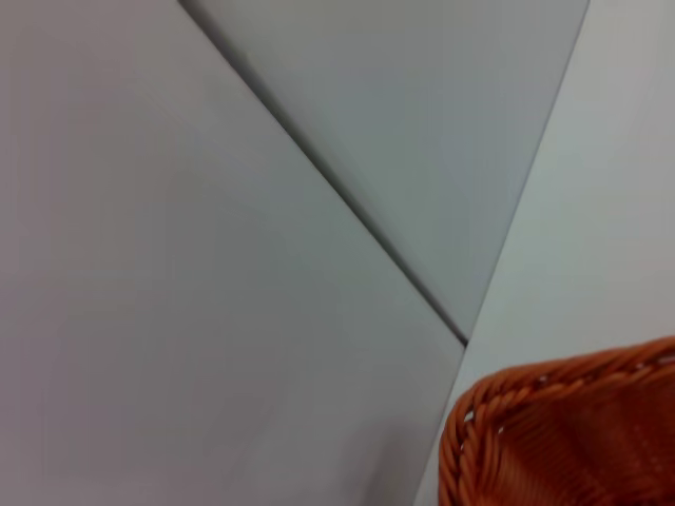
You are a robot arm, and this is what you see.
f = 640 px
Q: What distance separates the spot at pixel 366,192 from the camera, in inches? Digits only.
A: 9.8
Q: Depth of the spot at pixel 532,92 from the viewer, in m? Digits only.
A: 0.382
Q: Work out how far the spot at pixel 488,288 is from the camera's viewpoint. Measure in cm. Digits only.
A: 36.8
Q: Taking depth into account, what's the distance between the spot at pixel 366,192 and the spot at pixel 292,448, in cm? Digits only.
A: 10.0
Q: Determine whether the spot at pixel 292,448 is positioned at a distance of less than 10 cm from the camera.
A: no
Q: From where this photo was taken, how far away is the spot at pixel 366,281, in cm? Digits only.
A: 25.9
